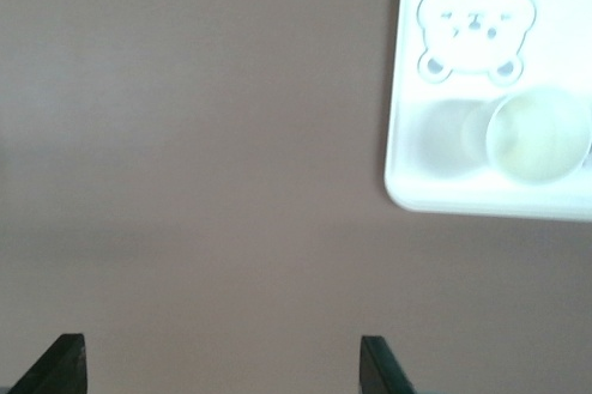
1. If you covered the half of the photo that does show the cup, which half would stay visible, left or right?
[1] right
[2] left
2
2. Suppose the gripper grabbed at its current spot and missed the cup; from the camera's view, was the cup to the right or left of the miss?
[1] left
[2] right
2
